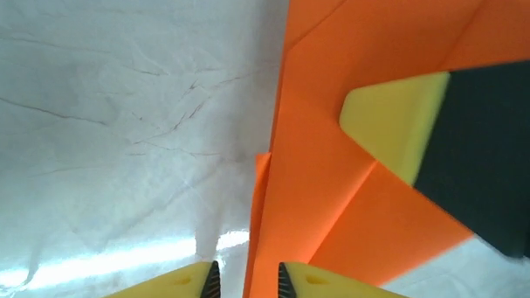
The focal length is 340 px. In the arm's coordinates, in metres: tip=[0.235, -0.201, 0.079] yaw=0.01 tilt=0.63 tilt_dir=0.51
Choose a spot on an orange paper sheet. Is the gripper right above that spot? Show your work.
Orange paper sheet: at (385, 9)
Going straight down, the gripper lands at: (163, 208)
Error right in the image ≈ 0.077 m
Error up in the image ≈ 0.082 m
Image right, in the arm's axes = (cos(yaw), sin(yaw)) = (cos(0.01), sin(0.01)) = (1.000, 0.010)
Image up, in the arm's axes = (-sin(yaw), cos(yaw)) = (-0.010, 1.000)
Move = error right × image right + error up × image up = 0.077 × (1.000, 0.010) + 0.082 × (-0.010, 1.000) = (0.076, 0.083) m
Goal = tip + move = (0.235, -0.201) + (0.076, 0.083) = (0.311, -0.118) m
Distance to move = √(0.076² + 0.083²) = 0.113 m
Lined up (within 0.02 m)? 0.113 ≥ 0.02, so no
